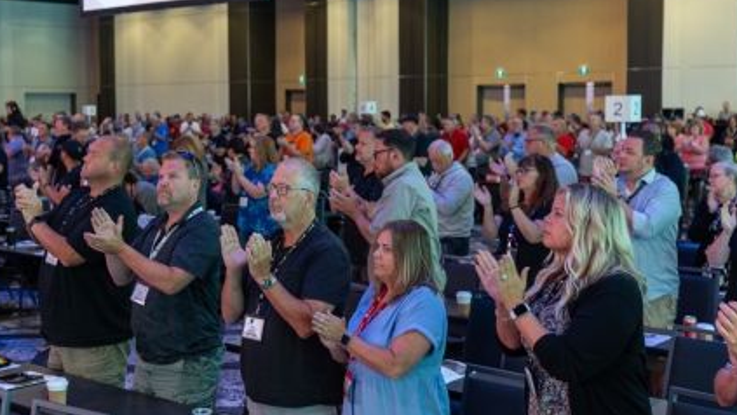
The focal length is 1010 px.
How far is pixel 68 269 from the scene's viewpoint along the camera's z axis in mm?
4138

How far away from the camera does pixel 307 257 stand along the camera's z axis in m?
3.33

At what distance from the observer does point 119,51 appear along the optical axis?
29.2 m

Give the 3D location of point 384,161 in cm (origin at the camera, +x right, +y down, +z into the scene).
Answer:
(9, -26, 570)

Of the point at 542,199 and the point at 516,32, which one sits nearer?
the point at 542,199

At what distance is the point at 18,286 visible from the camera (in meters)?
9.30

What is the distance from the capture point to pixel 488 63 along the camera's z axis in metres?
24.2

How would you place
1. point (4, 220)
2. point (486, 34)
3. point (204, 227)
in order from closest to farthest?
1. point (204, 227)
2. point (4, 220)
3. point (486, 34)

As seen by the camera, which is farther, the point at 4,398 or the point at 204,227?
the point at 204,227

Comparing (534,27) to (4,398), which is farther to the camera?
(534,27)

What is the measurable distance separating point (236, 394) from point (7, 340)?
7.98ft

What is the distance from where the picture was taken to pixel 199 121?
19.5 m

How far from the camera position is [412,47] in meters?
23.8

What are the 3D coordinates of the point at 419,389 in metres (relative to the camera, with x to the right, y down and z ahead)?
(0.15, 0.55, 3.12)

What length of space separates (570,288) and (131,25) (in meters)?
27.4

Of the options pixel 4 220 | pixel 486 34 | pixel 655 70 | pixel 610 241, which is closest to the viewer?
pixel 610 241

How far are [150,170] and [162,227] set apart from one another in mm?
5696

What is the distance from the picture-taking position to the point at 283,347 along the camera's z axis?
333 centimetres

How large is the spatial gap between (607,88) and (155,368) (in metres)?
19.9

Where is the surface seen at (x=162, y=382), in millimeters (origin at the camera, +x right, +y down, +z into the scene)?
(-784, 668, 3842)

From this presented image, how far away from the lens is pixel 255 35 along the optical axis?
26.3 m

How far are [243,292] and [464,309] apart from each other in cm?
187

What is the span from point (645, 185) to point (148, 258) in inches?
104
